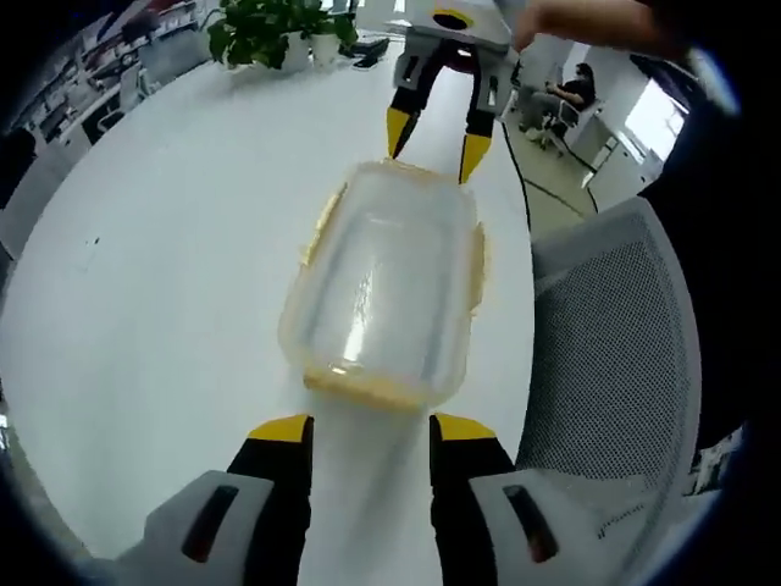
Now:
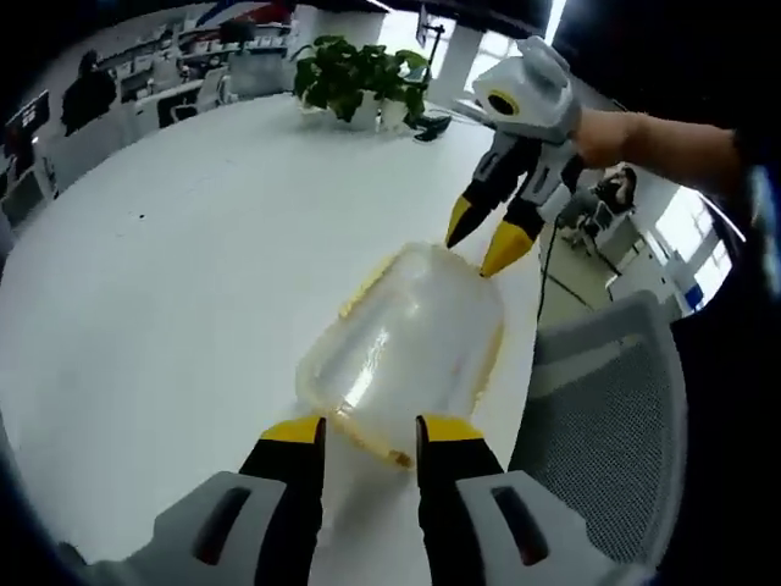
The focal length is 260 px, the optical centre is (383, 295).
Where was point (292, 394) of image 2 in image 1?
[288, 376]
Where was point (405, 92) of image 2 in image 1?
[333, 24]
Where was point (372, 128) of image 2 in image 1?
[307, 68]
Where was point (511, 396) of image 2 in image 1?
[515, 318]
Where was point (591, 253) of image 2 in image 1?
[562, 153]
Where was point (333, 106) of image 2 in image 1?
[259, 59]
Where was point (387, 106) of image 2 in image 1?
[317, 42]
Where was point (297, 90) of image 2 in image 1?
[216, 56]
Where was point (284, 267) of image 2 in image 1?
[244, 240]
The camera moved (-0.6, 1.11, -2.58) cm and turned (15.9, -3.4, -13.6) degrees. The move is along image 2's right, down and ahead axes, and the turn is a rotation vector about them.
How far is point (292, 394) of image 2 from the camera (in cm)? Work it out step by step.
In image 1: (288, 376)
Lens distortion: too large to triangulate
Estimated depth ≈ 19.1 cm
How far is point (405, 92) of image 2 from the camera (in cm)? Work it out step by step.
In image 1: (333, 24)
Lens distortion: too large to triangulate
Estimated depth ≈ 51.5 cm
